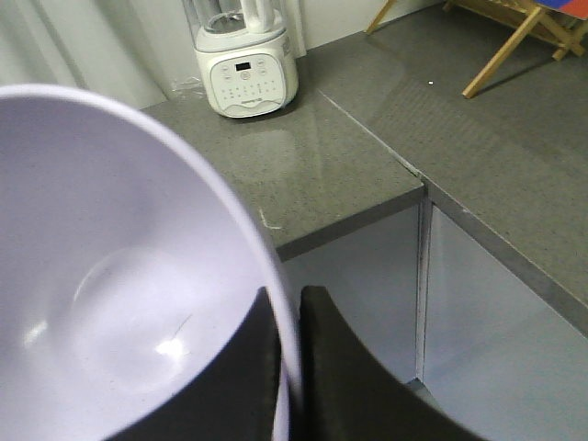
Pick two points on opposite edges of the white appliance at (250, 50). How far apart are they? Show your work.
Real size: about 19.0 cm
Endpoints: (199, 63), (290, 41)
Size in the image = sqrt((290 - 199)^2 + (63 - 41)^2) = 94 px
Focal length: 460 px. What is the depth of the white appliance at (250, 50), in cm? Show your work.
Depth = focal length * real size / size in the image = 460 * 19.0 / 94 = 93.0 cm
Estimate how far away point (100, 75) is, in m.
1.05
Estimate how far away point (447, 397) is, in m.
1.07
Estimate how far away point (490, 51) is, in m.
1.04
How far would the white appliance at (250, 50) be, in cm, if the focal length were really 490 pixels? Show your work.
Depth = focal length * real size / size in the image = 490 * 19.0 / 94 = 99.0 cm
